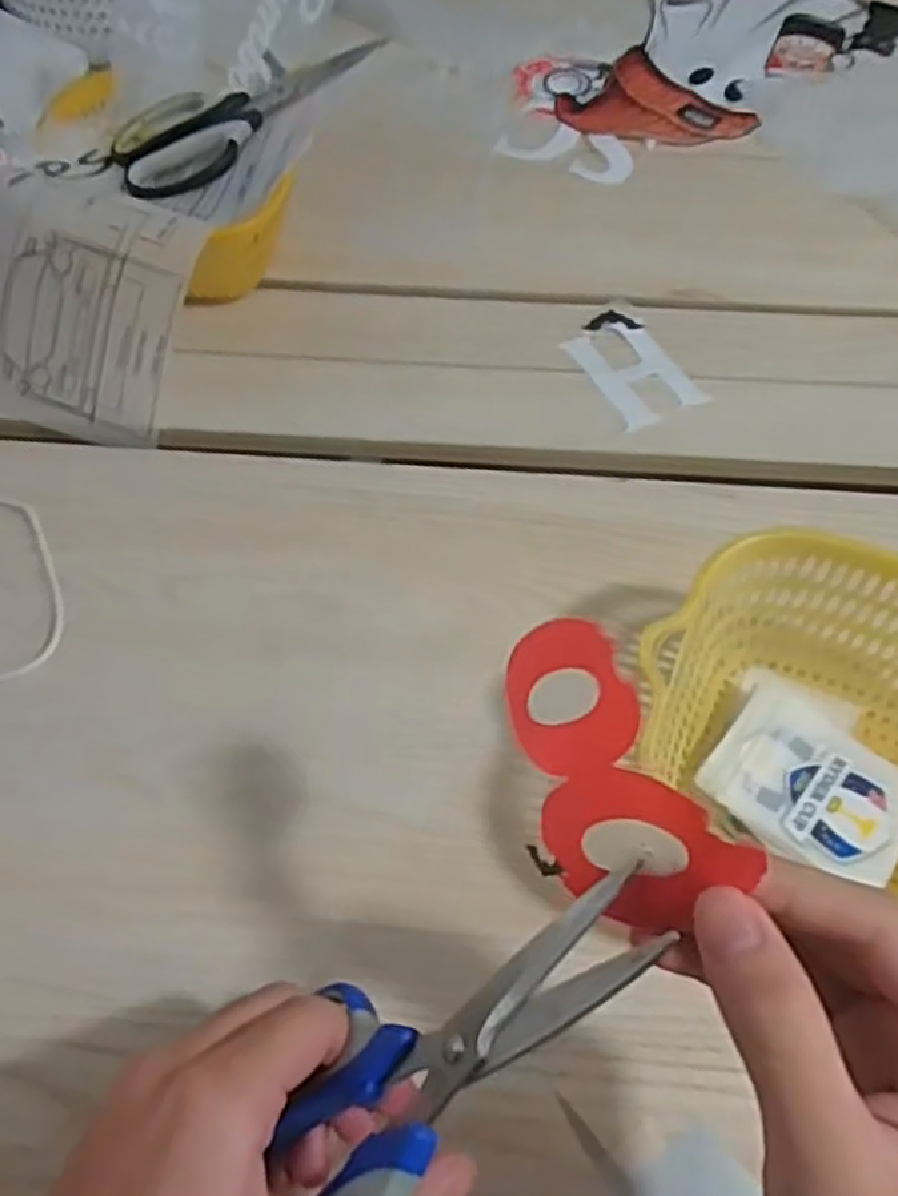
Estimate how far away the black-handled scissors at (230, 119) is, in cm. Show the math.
Opposite edges: (123, 174), (387, 43)
True size across the view ≈ 18.3 cm
Apparent size = sqrt((387 - 123)^2 + (174 - 43)^2) = 295 px
Focal length ≈ 930 px
Depth = focal length * true size / apparent size = 930 * 18.3 / 295 = 57.7 cm
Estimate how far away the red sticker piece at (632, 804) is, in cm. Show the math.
Opposite edges: (545, 622), (745, 893)
True size across the view ≈ 9.8 cm
Apparent size = sqrt((745 - 545)^2 + (893 - 622)^2) = 337 px
Depth = focal length * true size / apparent size = 930 * 9.8 / 337 = 27.0 cm
